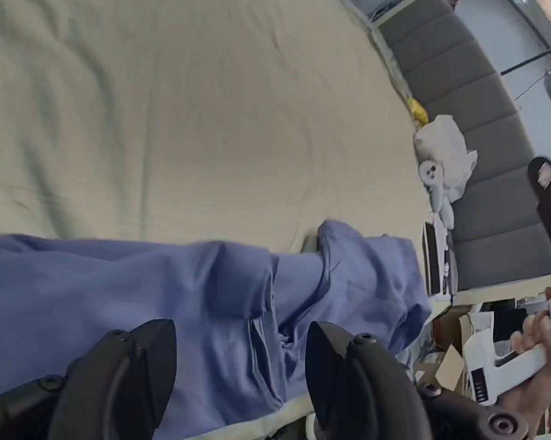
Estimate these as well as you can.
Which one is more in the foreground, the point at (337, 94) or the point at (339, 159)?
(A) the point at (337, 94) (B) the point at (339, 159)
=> (B)
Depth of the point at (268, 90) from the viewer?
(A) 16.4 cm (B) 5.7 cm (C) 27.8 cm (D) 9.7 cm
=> (C)
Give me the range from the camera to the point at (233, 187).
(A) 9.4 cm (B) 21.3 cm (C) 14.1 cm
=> (B)
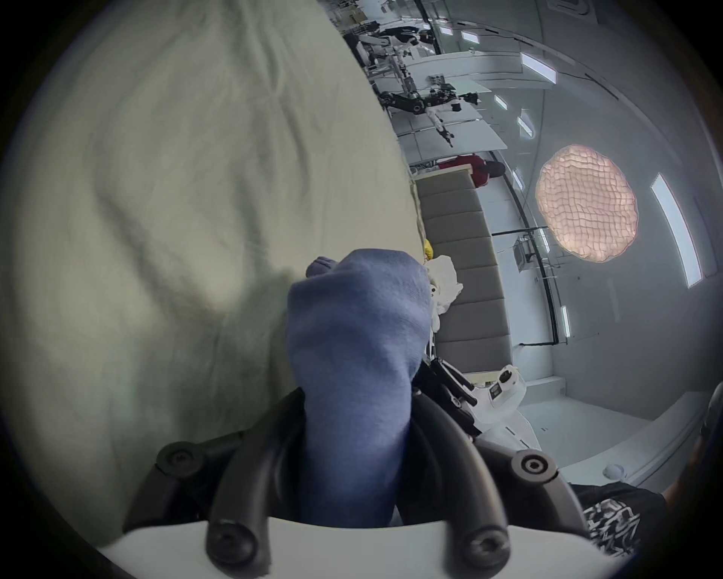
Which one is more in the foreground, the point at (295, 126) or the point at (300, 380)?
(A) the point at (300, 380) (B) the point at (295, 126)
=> (A)
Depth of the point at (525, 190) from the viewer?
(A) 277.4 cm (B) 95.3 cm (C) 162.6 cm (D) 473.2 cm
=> (D)
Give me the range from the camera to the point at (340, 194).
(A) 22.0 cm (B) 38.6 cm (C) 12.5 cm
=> (A)
